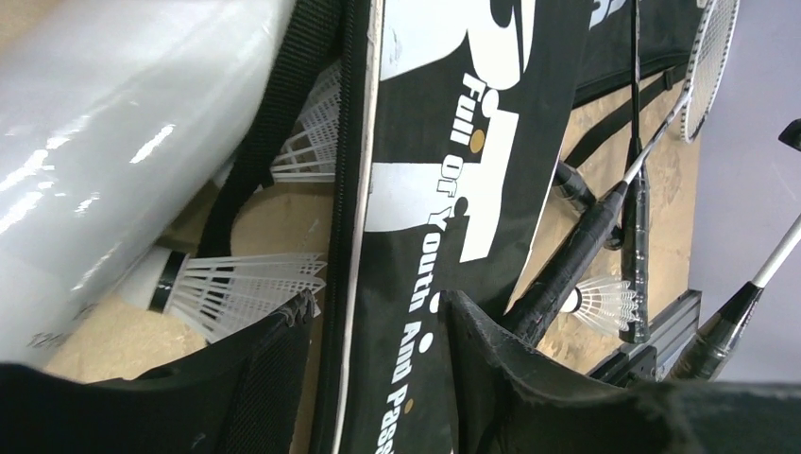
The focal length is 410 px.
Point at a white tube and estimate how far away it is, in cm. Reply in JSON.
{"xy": [134, 75], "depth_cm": 11.5}
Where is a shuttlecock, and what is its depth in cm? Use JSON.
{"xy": [599, 303], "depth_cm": 38.1}
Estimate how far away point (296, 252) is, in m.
0.220
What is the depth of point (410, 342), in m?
0.206
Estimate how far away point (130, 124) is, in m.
0.116
